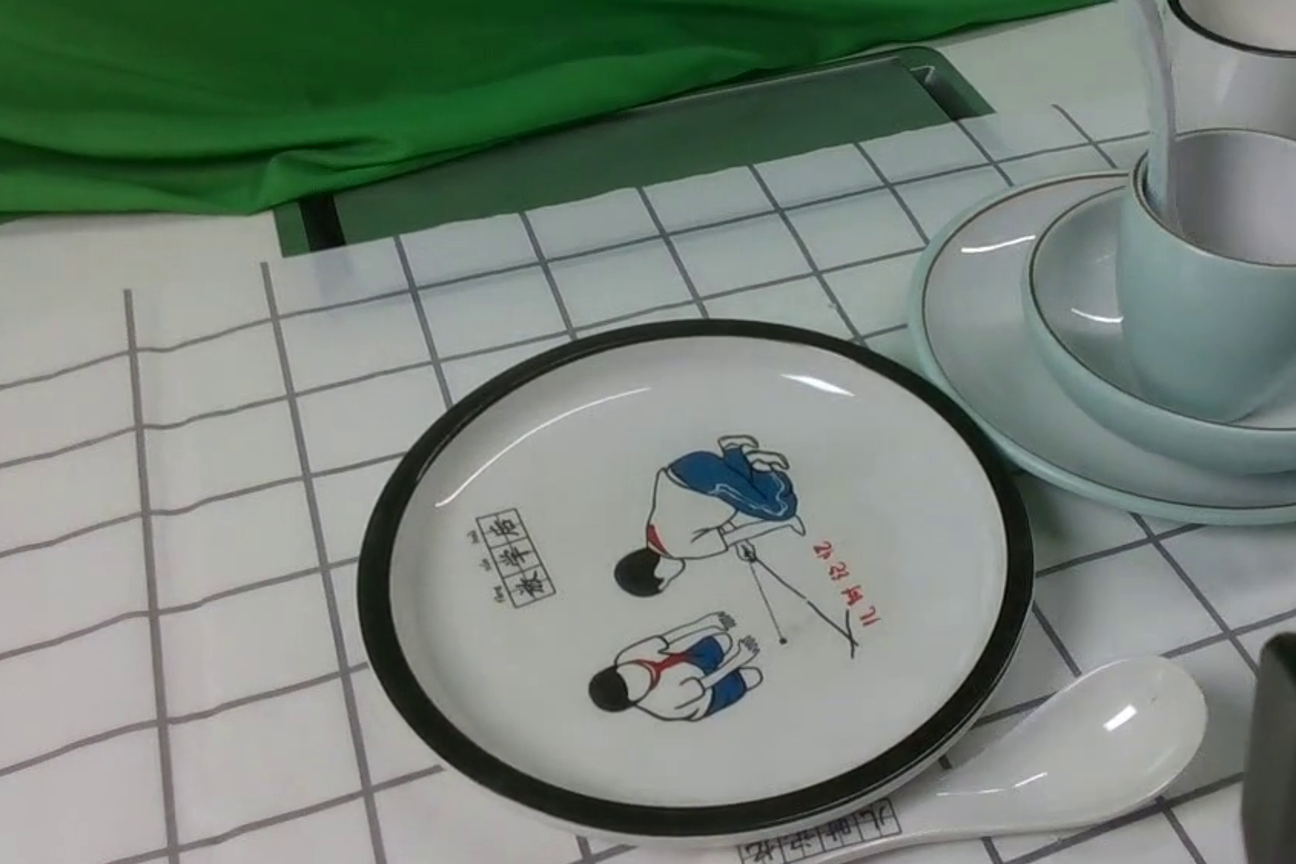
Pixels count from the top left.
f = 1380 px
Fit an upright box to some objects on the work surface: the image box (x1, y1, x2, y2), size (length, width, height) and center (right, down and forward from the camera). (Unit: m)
- white plate: [358, 322, 1032, 843]; [0.180, 0.178, 0.023]; [0.017, 0.038, 0.403] m

